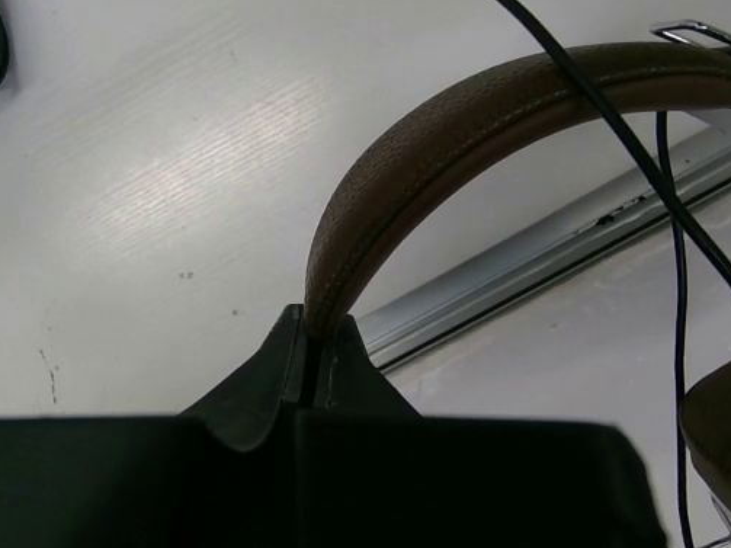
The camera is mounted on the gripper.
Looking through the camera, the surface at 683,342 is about 38.7 centimetres away.
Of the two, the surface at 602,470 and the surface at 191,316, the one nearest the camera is the surface at 602,470.
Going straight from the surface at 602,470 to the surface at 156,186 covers 36.3 centimetres.
